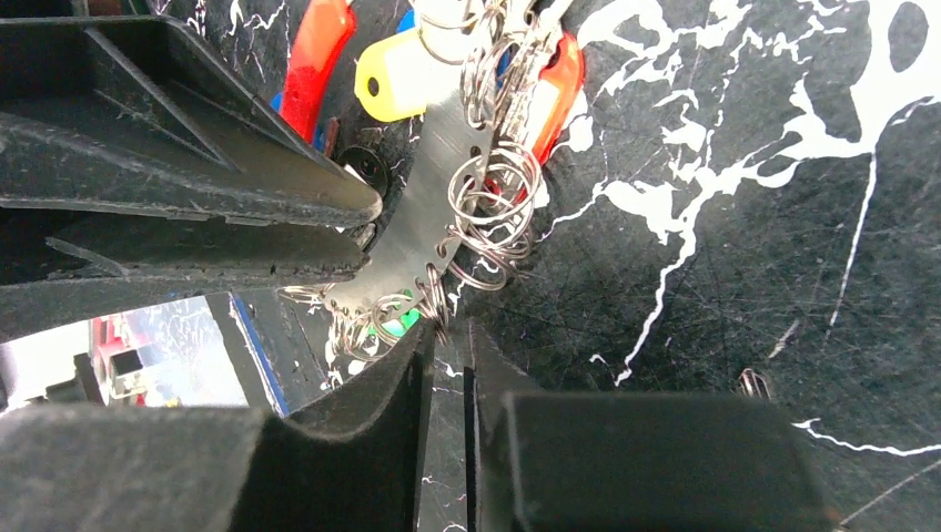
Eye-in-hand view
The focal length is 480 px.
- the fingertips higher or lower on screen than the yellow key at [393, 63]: lower
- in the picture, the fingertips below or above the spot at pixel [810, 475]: above
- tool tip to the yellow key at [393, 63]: 3 in
